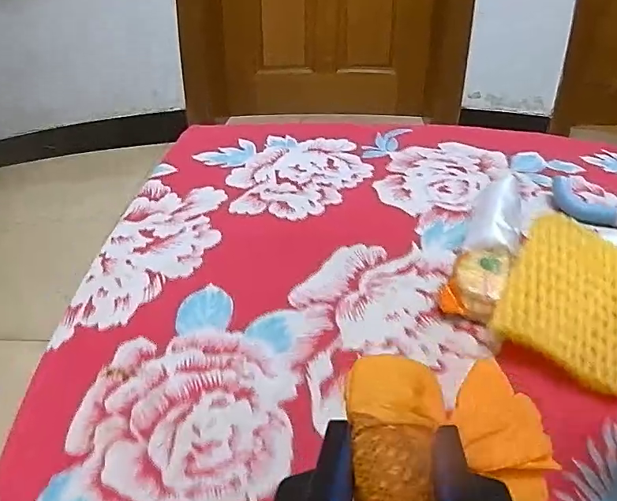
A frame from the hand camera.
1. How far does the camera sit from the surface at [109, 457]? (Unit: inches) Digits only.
7.4
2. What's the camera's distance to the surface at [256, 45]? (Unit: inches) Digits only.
67.7
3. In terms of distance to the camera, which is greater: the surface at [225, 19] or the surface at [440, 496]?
surface at [225, 19]
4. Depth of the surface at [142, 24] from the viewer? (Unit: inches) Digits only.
58.4
